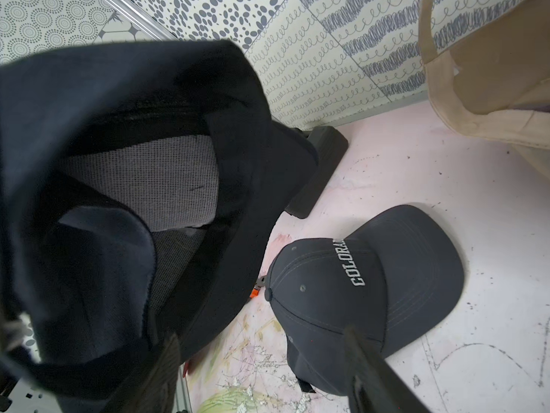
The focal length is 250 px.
1. Quick check: fingertips to the cap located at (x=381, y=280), along the approach axis, how far in centimeters?
16.4
2. How far is the cap displaced sideways from the gripper fingers in centimeters? Positive means right.
14.5
